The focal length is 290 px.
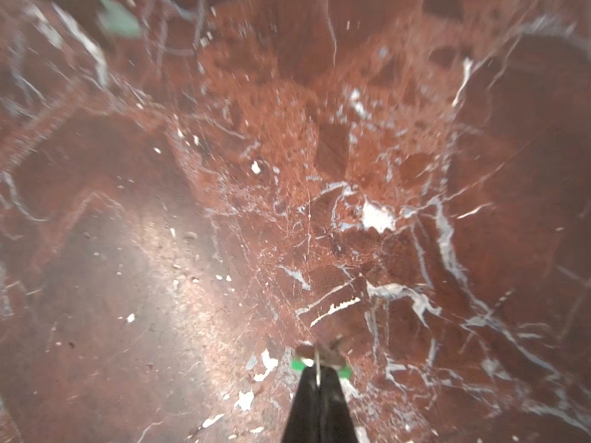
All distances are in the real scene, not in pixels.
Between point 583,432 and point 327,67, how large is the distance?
237mm

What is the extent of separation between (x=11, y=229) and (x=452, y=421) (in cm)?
29.0

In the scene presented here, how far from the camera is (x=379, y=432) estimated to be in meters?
0.16

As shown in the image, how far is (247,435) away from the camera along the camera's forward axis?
17.1 centimetres

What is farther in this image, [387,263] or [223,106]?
[223,106]

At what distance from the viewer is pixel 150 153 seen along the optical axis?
19.1 cm

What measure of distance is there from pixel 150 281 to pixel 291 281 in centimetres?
8.7

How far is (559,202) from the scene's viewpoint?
153 millimetres

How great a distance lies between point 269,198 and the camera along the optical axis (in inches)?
6.98

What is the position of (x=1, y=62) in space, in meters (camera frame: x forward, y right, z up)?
(0.211, -0.200, 0.102)

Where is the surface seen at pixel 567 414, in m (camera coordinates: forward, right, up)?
(0.146, 0.145, -0.096)

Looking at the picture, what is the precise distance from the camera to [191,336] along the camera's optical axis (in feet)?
0.59

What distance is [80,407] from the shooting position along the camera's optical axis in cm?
18.7

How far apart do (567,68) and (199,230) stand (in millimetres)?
235

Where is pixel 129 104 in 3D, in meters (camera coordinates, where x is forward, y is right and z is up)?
(0.195, -0.107, 0.071)

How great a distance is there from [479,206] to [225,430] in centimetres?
19.0

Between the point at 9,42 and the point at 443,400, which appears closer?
the point at 443,400

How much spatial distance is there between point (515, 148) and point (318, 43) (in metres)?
0.13

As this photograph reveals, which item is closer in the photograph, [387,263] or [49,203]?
[387,263]

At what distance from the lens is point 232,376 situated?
17.4 cm

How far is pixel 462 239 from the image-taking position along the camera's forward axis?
0.523 ft
